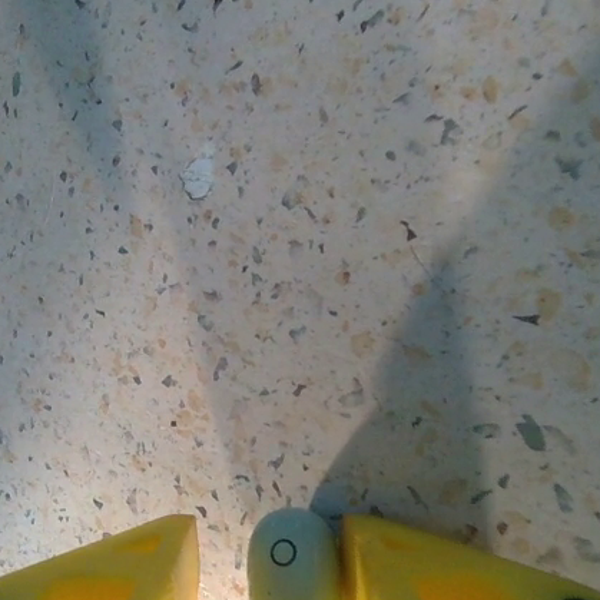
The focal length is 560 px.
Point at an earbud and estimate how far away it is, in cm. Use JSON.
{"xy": [294, 587], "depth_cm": 8.7}
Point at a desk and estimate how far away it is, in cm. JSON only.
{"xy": [229, 201], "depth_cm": 10.4}
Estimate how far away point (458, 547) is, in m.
0.08
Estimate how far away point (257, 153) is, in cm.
10.0
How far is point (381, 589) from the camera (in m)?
0.07
